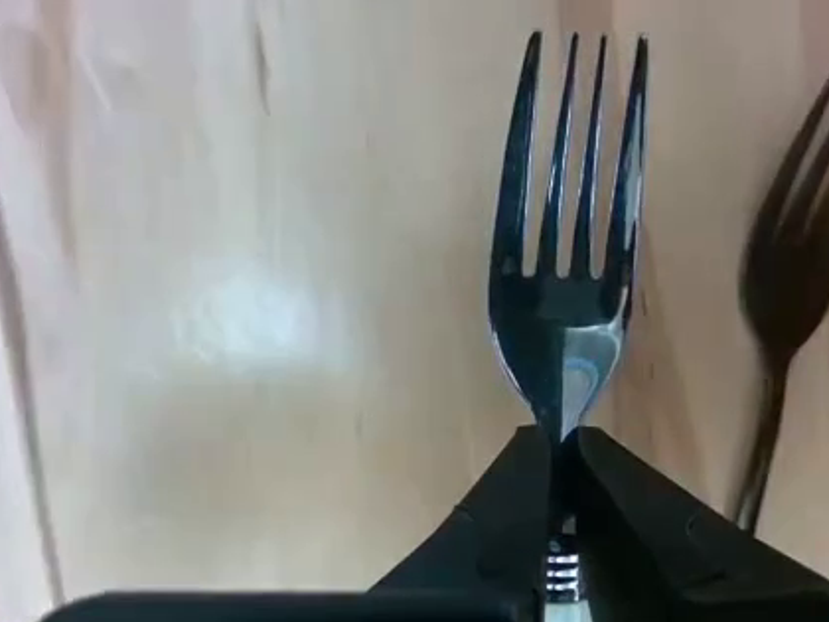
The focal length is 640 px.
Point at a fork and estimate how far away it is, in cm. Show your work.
Pixel: (812, 214)
Opposite edges: (742, 272), (827, 304)
Apparent span = sqrt((827 - 742)^2 + (304 - 272)^2) = 91 px
Actual span: about 2.2 cm
Depth = focal length * actual span / apparent span = 640 * 2.2 / 91 = 15.5 cm
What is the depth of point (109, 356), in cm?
12.9
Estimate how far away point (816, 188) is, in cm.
14.6
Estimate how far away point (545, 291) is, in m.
0.110
